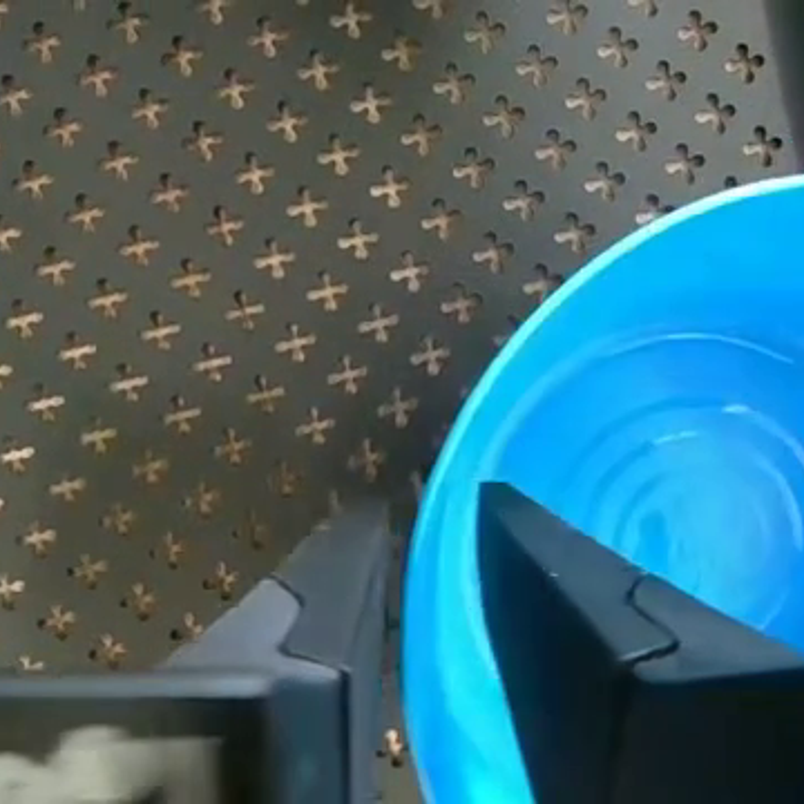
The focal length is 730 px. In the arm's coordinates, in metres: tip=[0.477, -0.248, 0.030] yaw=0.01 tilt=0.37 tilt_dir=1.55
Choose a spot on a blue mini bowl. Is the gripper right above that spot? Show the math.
Blue mini bowl: at (740, 447)
Going straight down, the gripper lands at: (433, 501)
Offset right in the image ~ 0.057 m
Offset up in the image ~ 0.009 m
Image right, in the arm's axes = (cos(yaw), sin(yaw)) = (cos(0.01), sin(0.01)) = (1.000, 0.010)
Image up, in the arm's axes = (-sin(yaw), cos(yaw)) = (-0.010, 1.000)
Move = offset right * image right + offset up * image up = 0.057 * (1.000, 0.010) + 0.009 * (-0.010, 1.000) = (0.057, 0.010) m
New position = tip + move = (0.477, -0.248) + (0.057, 0.010) = (0.534, -0.238) m
Distance to move = sqrt(0.057**2 + 0.010**2) = 0.058 m
Lined up (within 0.02 m)? 0.058 >= 0.02, so no
